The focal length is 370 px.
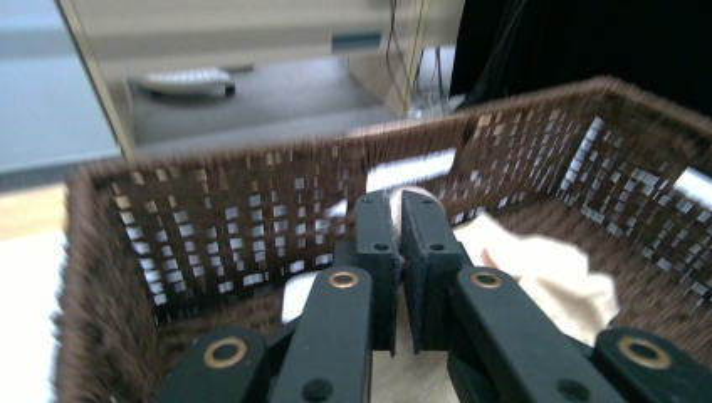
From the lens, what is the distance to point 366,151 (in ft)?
0.76

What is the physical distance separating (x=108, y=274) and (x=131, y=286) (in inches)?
1.37

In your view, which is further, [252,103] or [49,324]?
[252,103]

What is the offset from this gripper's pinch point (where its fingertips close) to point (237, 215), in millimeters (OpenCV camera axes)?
(-80, 1, 101)

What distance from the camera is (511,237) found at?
0.31 meters

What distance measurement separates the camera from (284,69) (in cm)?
213.1

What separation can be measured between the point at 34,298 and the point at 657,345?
0.33 meters

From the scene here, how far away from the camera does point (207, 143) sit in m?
1.51

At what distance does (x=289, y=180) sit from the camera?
0.22m

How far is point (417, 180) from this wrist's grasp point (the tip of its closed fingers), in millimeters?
164

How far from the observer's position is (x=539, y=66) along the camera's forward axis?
4.716ft

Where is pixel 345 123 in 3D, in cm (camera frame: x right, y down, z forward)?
(-5.4, -36.8, 171.8)

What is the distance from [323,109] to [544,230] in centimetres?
158.3

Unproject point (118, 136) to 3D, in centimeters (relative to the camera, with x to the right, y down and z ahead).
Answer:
(-83.4, -22.7, 126.7)

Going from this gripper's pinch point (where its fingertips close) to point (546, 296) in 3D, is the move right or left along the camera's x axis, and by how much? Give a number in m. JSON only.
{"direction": "right", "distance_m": 0.108}

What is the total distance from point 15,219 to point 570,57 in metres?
1.57

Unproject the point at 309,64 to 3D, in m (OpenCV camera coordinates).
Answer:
(-0.285, -0.836, 2.220)

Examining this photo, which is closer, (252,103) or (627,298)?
(627,298)

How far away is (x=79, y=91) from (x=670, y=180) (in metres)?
1.43

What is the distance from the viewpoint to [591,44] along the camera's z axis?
4.096 ft

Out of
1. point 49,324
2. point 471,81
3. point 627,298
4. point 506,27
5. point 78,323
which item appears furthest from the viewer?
point 471,81

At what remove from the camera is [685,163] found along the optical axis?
0.872 ft

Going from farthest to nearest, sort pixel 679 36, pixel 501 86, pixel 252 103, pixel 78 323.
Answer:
1. pixel 252 103
2. pixel 501 86
3. pixel 679 36
4. pixel 78 323

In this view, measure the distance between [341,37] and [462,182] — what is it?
130.6cm

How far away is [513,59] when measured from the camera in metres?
1.39

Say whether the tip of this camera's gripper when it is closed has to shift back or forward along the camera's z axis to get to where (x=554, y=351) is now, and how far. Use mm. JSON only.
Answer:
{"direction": "back", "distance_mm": 60}

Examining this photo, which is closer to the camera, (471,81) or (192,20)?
(192,20)
